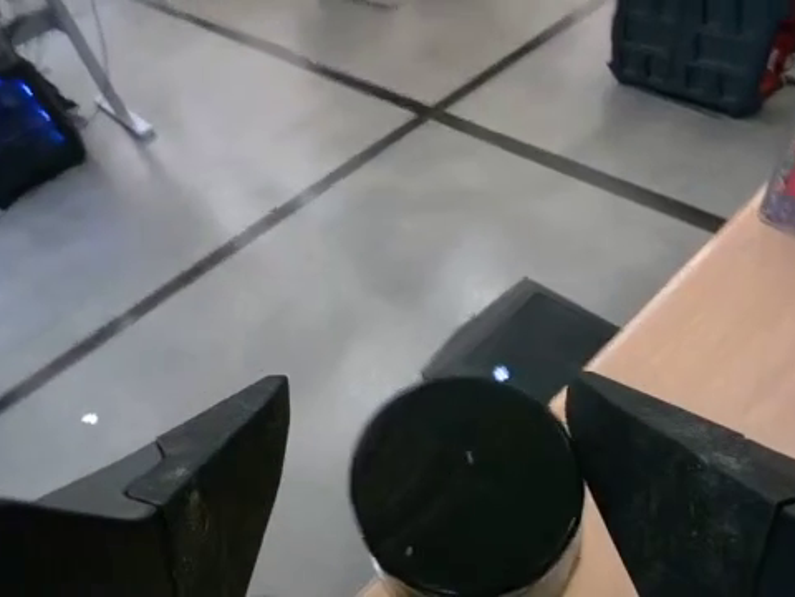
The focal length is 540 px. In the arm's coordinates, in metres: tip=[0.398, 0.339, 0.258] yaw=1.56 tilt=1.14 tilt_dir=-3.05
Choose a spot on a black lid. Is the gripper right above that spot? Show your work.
Black lid: at (466, 496)
Going straight down, the gripper lands at: (423, 399)
Gap right in the image ~ 0.006 m
Gap up in the image ~ -0.020 m
Image right, in the arm's axes = (cos(yaw), sin(yaw)) = (cos(1.56), sin(1.56)) = (0.011, 1.000)
Image up, in the arm's axes = (-sin(yaw), cos(yaw)) = (-1.000, 0.011)
Move = gap right * image right + gap up * image up = 0.006 * (0.011, 1.000) + (-0.020) * (-1.000, 0.011) = (0.020, 0.006) m
New position = tip + move = (0.398, 0.339) + (0.020, 0.006) = (0.418, 0.345) m
Length of the move = sqrt(0.020**2 + 0.006**2) = 0.021 m
Lined up (within 0.02 m)? 0.021 >= 0.02, so no
